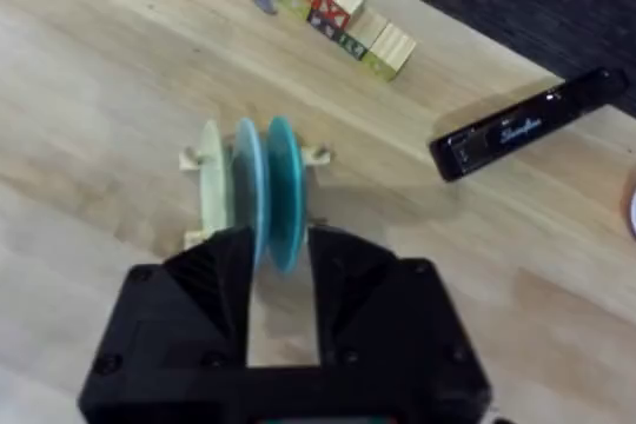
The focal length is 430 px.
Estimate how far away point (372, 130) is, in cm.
38.8
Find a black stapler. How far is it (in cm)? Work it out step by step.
Pixel: (528, 124)
Edges: (436, 164), (626, 79)
Span in the image = √((626 − 436)² + (164 − 79)²) = 208 px
True span ≈ 17.9 cm
Depth = focal length × true span / span in the image = 430 × 17.9 / 208 = 37.0 cm
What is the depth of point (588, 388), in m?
0.406
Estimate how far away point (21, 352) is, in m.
0.358
